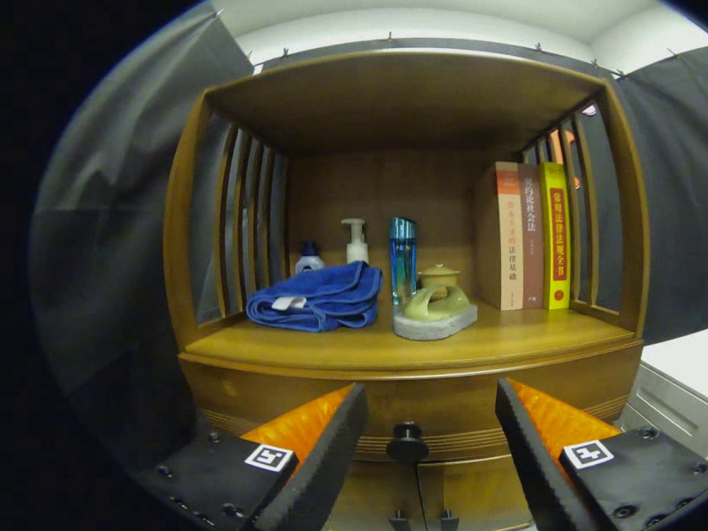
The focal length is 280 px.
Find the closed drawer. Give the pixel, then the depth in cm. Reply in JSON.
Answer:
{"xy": [434, 407], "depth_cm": 23.4}

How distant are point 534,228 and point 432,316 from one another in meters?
0.254

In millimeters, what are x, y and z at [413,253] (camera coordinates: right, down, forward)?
(119, -29, 556)

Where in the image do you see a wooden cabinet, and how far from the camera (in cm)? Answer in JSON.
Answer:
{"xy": [624, 240], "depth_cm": 22.0}

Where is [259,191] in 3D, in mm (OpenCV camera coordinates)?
(-194, -165, 521)

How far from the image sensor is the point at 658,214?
64.3cm

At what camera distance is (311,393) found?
25.7 cm

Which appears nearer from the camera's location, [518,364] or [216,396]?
[518,364]

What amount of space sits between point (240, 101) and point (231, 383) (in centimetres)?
44.0

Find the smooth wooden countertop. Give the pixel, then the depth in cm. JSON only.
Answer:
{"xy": [478, 346], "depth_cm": 26.8}

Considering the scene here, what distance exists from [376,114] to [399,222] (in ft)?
0.794

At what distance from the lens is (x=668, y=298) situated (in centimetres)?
63.3

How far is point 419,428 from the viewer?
23.5cm

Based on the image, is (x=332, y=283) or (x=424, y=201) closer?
(x=332, y=283)

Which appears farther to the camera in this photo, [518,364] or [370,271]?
[370,271]

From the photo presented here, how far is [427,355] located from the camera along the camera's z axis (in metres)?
0.266

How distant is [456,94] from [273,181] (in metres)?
0.418

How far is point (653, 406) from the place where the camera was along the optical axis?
230 millimetres

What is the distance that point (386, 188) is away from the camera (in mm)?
605

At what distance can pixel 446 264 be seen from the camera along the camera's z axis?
58.6cm
